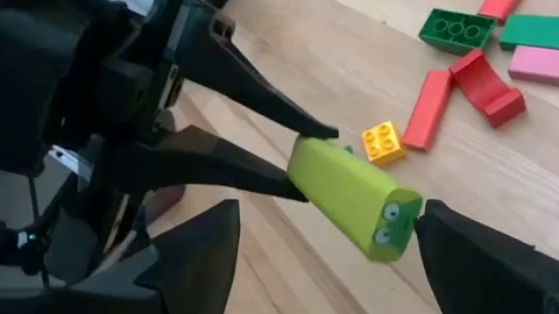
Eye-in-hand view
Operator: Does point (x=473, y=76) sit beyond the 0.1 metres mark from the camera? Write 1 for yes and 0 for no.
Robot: 1
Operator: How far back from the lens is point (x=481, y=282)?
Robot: 7 centimetres
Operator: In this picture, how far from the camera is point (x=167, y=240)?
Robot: 8 centimetres
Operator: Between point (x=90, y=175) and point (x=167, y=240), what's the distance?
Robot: 11 centimetres
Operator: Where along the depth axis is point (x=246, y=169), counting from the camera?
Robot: 17 centimetres
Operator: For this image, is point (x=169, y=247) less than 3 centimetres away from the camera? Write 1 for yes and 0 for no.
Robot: 0
